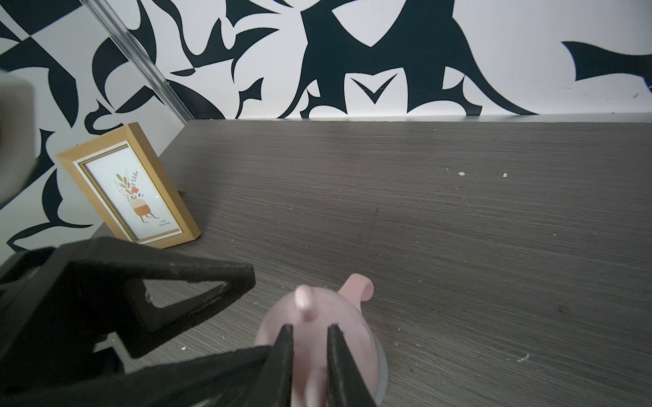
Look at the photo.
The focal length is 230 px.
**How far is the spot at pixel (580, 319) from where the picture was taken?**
Estimated at 0.212 m.

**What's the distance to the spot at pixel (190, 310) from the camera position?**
Looks like 0.131 m.

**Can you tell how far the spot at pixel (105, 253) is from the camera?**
Depth: 0.105 m.

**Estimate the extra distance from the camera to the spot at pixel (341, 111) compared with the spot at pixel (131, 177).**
The spot at pixel (341, 111) is 0.126 m farther back.

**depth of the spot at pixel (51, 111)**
The camera is 0.487 m from the spot at pixel (51, 111).

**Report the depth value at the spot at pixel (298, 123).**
Estimated at 0.534 m.

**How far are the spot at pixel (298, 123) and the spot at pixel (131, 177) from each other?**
That's roughly 0.335 m.

